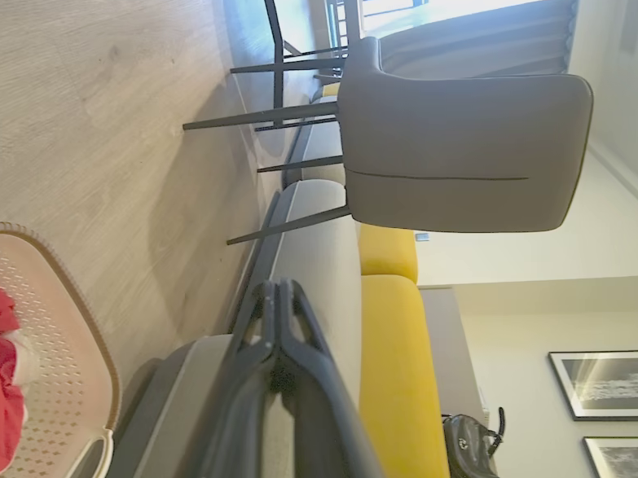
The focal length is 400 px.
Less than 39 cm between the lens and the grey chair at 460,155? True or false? false
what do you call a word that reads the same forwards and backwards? it's called a palindrome, like 'level'.
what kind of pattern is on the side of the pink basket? it's covered in rows of small holes.
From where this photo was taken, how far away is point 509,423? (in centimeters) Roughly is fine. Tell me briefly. Approximately 234 cm.
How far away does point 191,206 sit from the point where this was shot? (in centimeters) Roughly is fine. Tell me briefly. 106 cm, roughly.
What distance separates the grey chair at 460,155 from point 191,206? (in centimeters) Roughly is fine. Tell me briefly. Around 69 cm.
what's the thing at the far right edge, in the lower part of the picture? those are framed pictures hanging on a pale wall.
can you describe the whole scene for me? it's a sideways view of a living space with a light wood-look floor, a grey and yellow sofa and a grey chair with thin dark legs. a pale pink basket with something red and white in it sits on the floor, and there's a bright window with a curtain in the background. a dark gripper reaches in from the bottom of the view.
